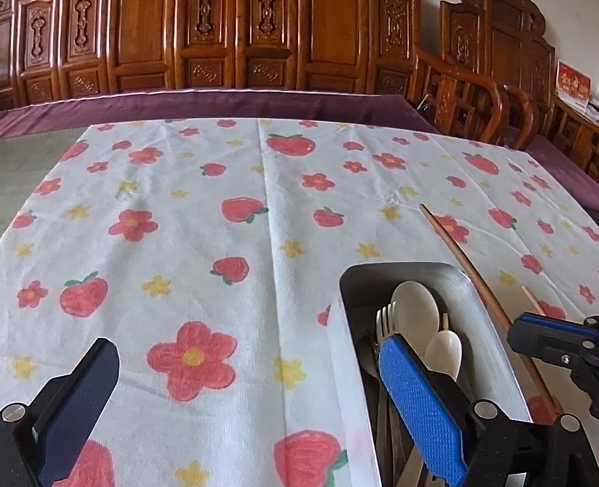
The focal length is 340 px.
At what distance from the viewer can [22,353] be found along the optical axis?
21.0 cm

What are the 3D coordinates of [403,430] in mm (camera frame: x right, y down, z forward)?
(80, 135, 217)

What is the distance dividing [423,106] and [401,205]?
0.872 metres

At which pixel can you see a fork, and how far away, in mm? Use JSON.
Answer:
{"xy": [386, 318], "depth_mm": 245}

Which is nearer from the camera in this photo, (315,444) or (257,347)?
(315,444)

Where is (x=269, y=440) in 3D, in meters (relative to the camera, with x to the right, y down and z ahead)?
(-0.016, 0.134, 0.205)

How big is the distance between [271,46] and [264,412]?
3.928ft

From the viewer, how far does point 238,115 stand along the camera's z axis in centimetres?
90.4

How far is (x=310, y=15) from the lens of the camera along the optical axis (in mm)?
1050

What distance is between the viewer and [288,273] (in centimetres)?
32.5

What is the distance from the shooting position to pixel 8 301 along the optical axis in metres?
0.243

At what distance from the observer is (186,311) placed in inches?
10.91

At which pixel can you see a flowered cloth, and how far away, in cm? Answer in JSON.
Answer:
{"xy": [195, 229], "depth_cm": 35.9}

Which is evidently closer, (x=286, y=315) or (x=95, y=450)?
(x=95, y=450)

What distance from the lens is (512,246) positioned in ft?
1.349

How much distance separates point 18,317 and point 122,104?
3.109 feet

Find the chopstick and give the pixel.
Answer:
(474, 279)

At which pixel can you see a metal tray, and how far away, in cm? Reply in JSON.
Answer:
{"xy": [349, 368], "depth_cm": 21.3}

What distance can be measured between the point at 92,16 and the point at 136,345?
4.335ft

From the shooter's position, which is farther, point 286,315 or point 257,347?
point 286,315

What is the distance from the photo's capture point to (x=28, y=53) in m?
0.907
